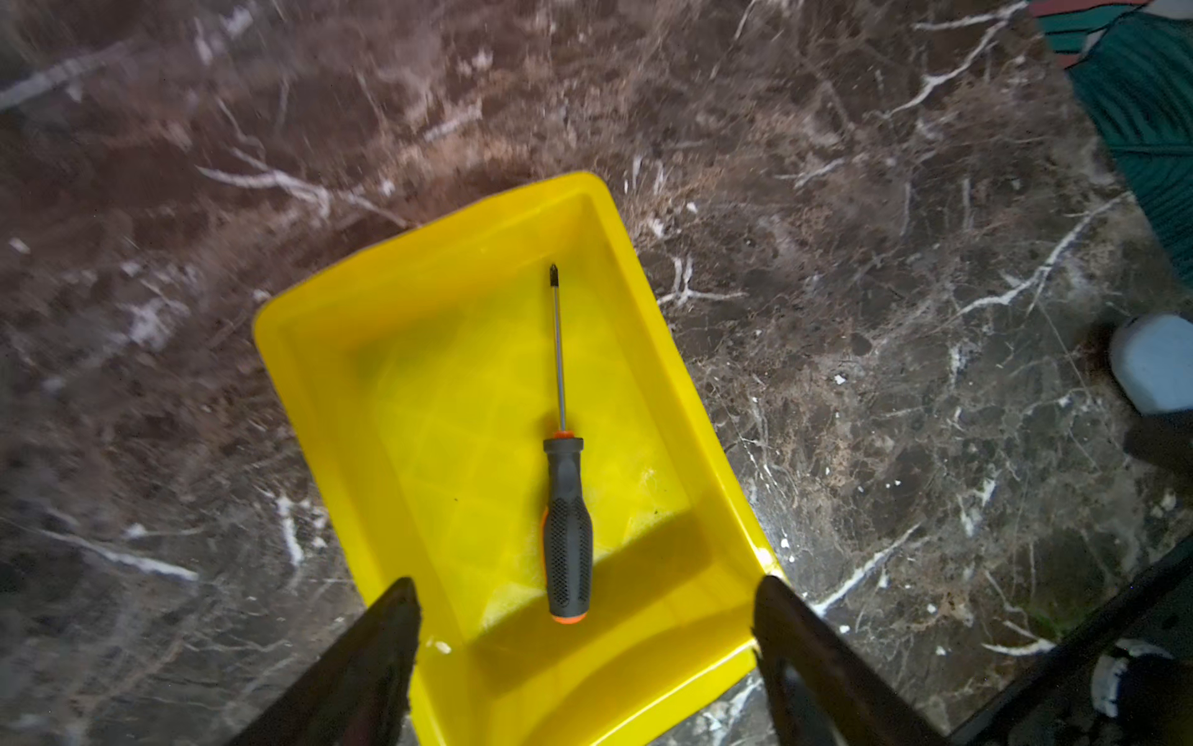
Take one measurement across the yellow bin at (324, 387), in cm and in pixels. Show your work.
Physical size ≈ 17.4 cm
Edges: (347, 563), (706, 412)
Apparent size = √((706 - 347)² + (563 - 412)²) = 389 px
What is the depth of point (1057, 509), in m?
0.303
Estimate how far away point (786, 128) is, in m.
0.313
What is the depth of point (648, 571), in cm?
26.4
